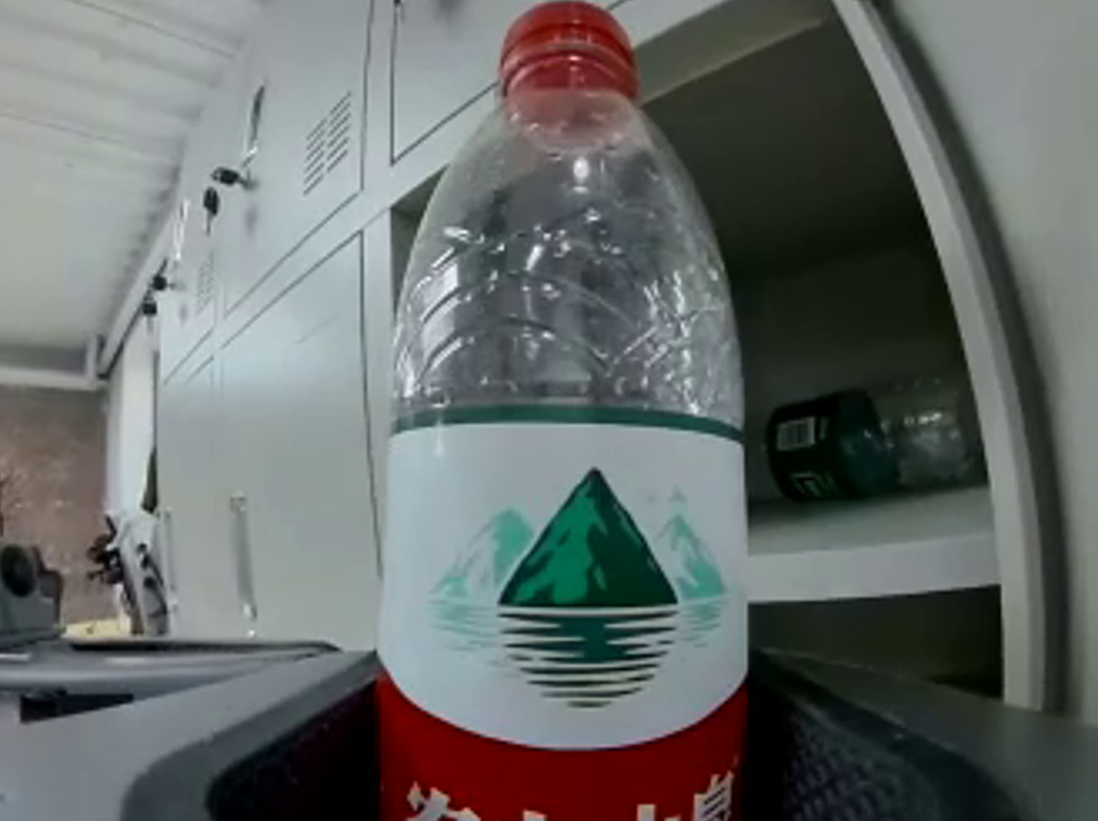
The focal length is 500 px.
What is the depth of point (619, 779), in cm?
5.6
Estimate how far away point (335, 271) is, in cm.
30.4
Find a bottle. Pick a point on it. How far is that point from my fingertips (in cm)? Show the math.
Where the fingertips would meet: at (531, 633), depth: about 10.7 cm
Bottle: at (569, 542), depth: about 6.1 cm
Forward = object depth - fingertip depth = 6.1 - 10.7 = -4.6 cm
Right of the fingertips: about 0.8 cm
Down from the fingertips: about -3.5 cm
Distance = sqrt(forward^2 + right^2 + down^2) = sqrt((-4.6)^2 + 0.8^2 + (-3.5)^2) = 5.8 cm
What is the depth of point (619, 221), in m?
0.075
